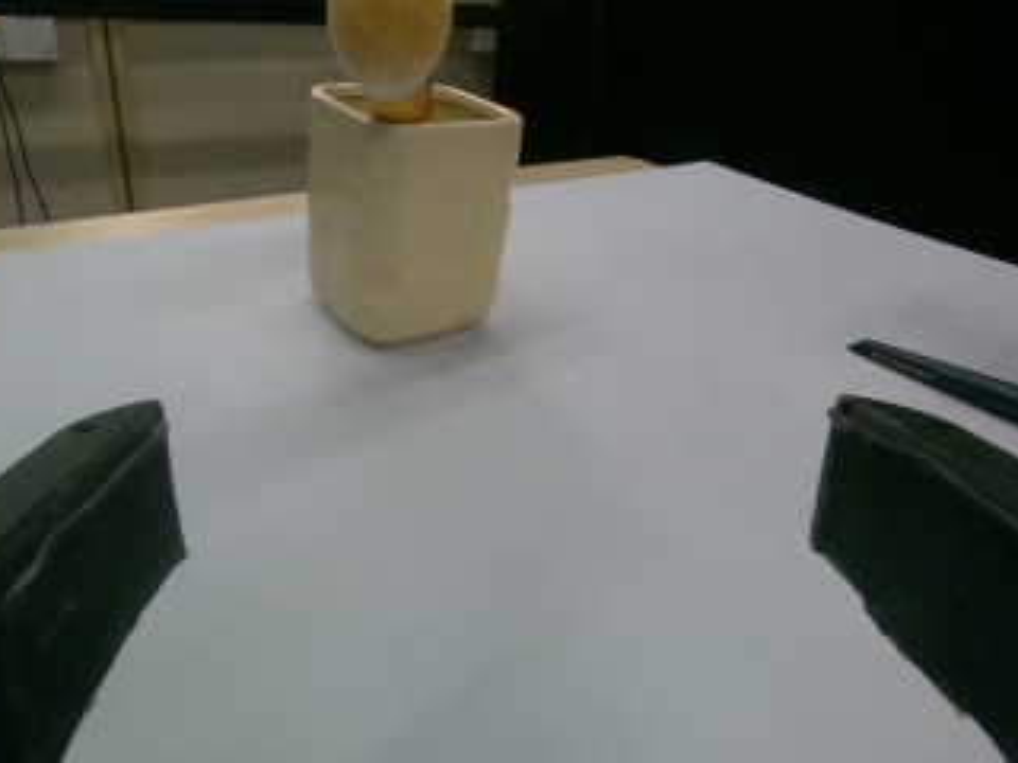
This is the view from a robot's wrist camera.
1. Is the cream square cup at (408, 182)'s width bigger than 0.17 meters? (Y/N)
N
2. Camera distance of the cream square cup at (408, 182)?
11.5 inches
